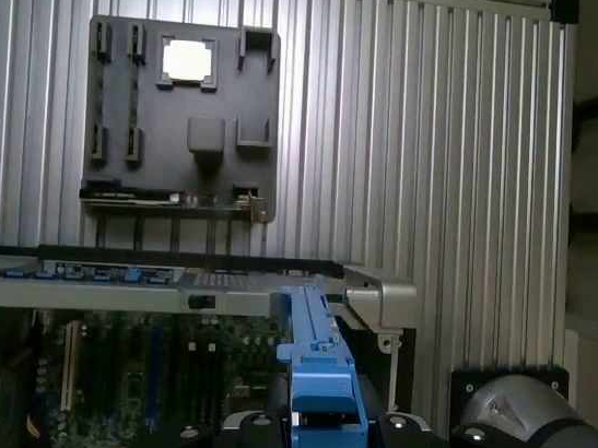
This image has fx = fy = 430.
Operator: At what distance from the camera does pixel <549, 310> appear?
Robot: Approximately 22.2 inches.
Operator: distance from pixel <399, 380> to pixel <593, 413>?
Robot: It comes to 56.2 inches.
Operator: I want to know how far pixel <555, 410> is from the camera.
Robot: Pixel <555, 410> sits about 18.9 inches away.
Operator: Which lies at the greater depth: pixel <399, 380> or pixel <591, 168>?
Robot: Pixel <591, 168> is the more distant one.
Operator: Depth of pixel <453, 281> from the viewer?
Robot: 21.1 inches or so.
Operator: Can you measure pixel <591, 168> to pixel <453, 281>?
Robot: About 42.1 inches, straight-line.
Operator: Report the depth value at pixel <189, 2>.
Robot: Maybe 18.7 inches.
